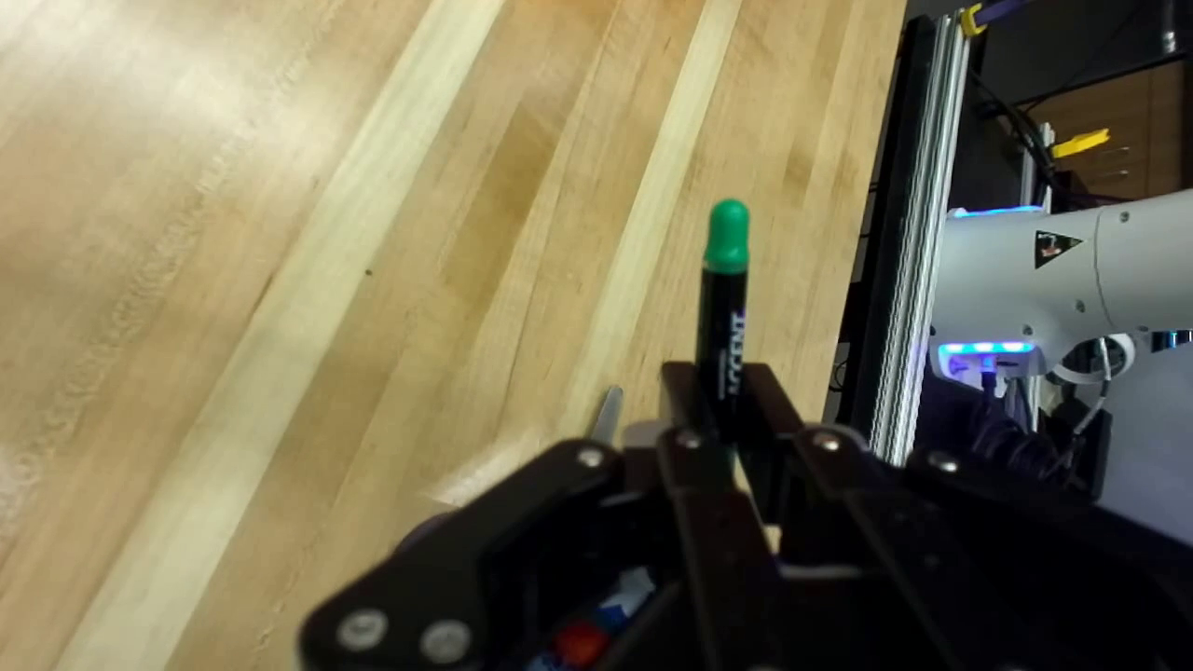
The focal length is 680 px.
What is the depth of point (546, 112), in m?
0.32
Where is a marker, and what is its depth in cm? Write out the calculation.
Position in the image: (727, 253)
Opposite edges: (716, 412), (729, 200)
Size in the image = √((729 − 716)² + (412 − 200)²) = 212 px
True size ≈ 4.6 cm
Distance from the camera = focal length × true size ÷ size in the image = 680 × 4.6 ÷ 212 = 14.8 cm
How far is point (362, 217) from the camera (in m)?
0.26
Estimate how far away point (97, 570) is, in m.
0.20
